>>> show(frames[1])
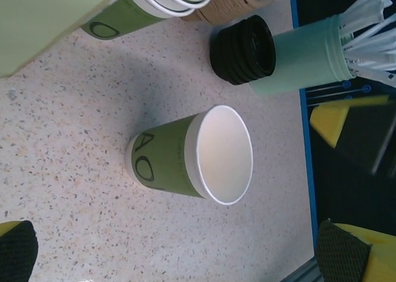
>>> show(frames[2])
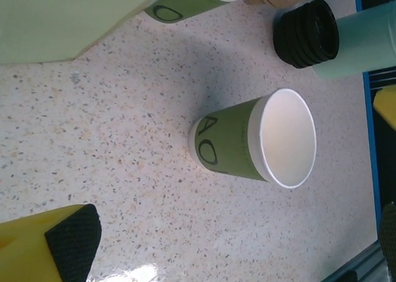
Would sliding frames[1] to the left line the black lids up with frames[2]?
no
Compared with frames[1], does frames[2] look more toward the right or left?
left
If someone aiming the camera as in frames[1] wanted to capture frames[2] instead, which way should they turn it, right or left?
left
